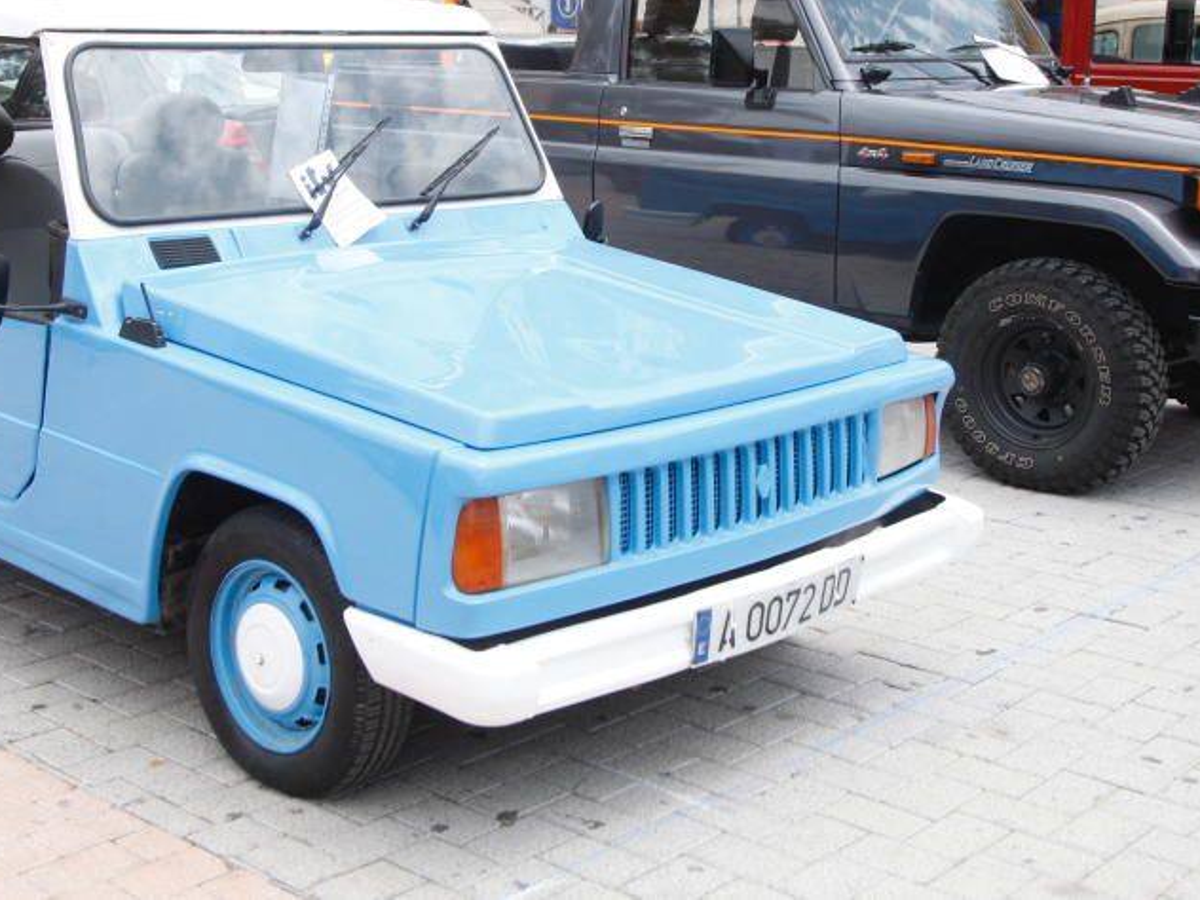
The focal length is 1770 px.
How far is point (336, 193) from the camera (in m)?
4.789
